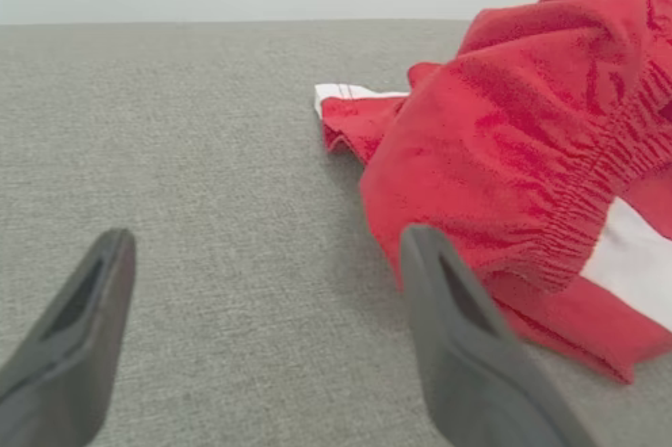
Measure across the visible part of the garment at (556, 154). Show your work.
True size ≈ 13.3 cm
Edge pixels: (485, 11), (657, 355)
Apparent size = sqrt((657 - 485)^2 + (355 - 11)^2) = 385 px
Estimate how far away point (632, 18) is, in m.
0.21
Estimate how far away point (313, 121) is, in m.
0.34
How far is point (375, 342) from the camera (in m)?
0.23
